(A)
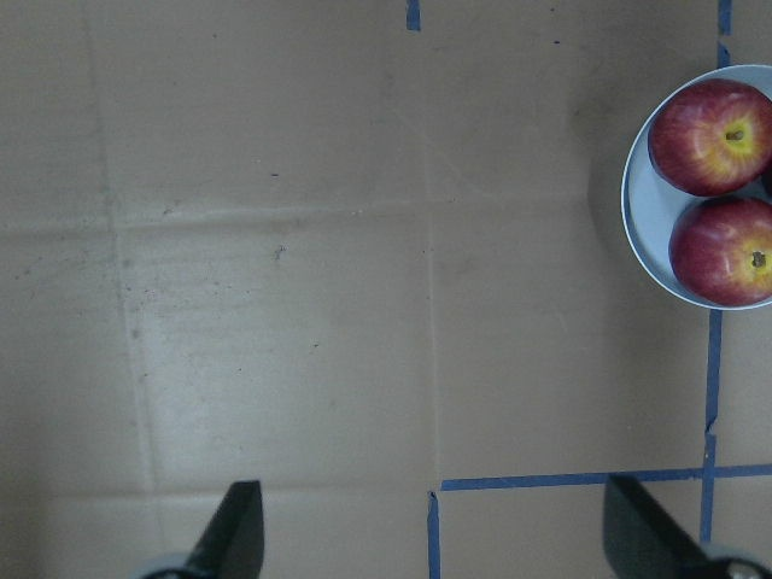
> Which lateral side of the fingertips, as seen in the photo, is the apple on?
Right
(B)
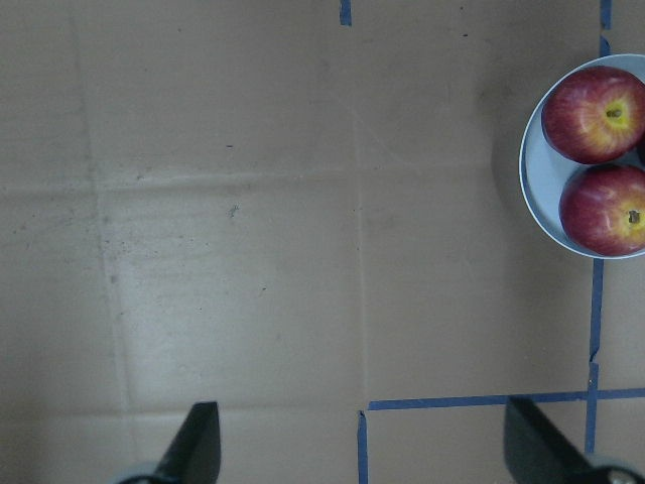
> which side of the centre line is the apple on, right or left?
Right
